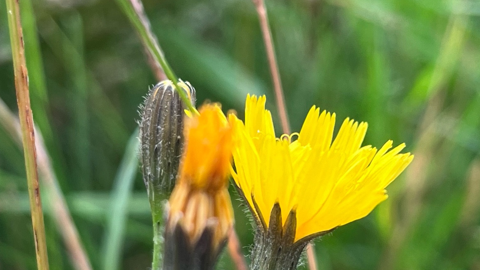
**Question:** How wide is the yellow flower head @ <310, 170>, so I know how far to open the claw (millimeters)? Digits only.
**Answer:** 23

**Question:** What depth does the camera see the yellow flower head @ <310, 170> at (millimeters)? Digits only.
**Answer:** 133

